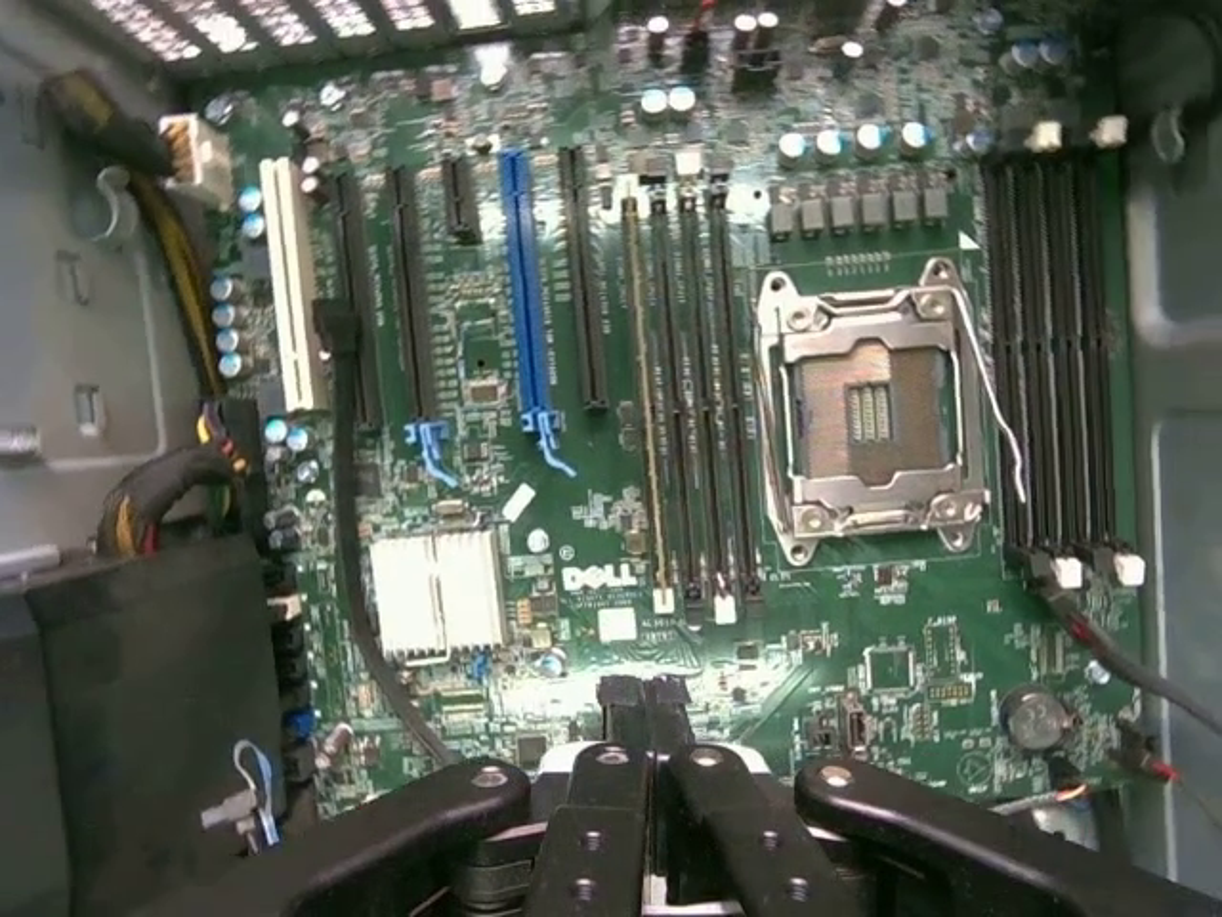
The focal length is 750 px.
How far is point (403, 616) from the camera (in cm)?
26.8
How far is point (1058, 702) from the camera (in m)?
0.264
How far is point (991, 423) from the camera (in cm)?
26.3
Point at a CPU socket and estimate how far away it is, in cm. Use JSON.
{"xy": [867, 392], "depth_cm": 26.3}
